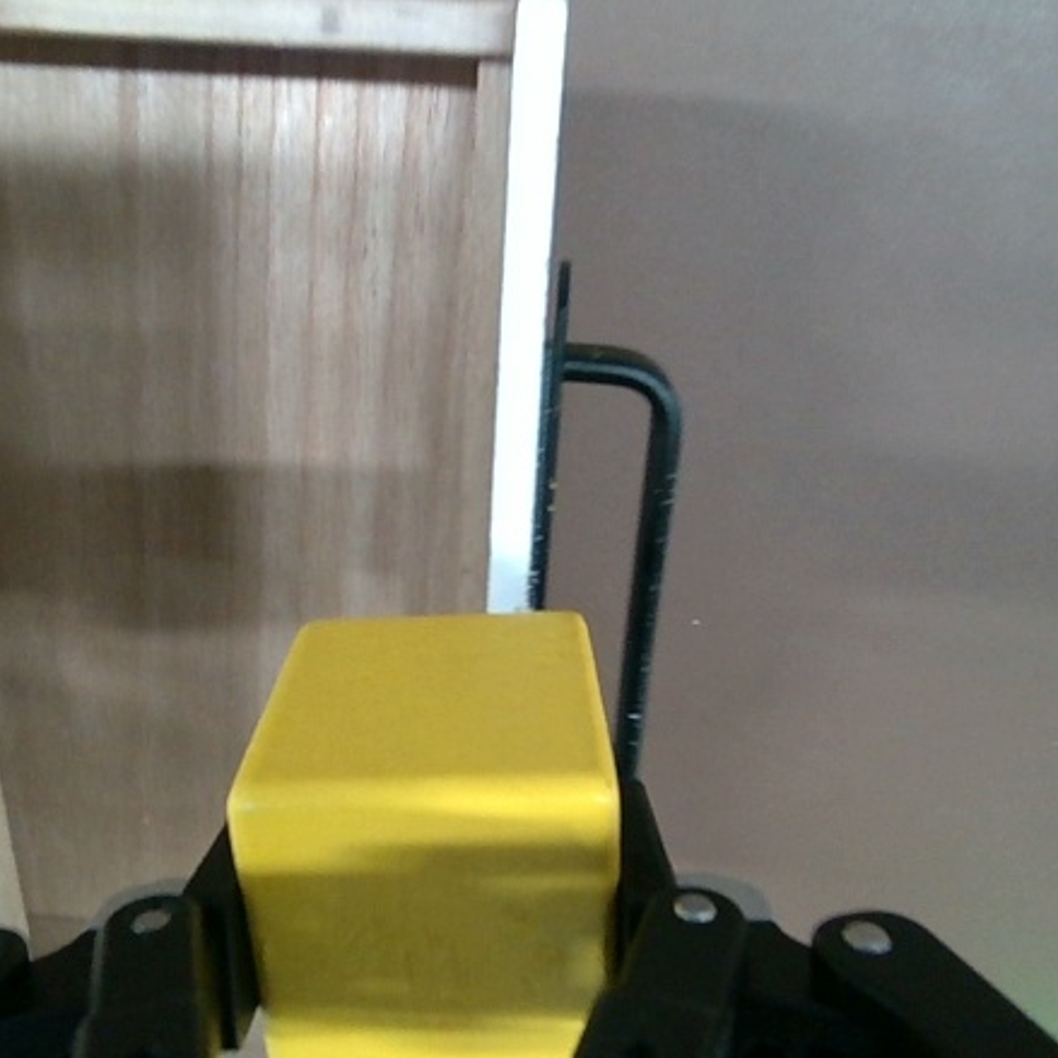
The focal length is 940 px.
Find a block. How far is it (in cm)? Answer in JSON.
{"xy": [422, 803], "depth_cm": 11.3}
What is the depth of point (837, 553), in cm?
39.7
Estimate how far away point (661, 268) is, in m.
0.360
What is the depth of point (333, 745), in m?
0.122
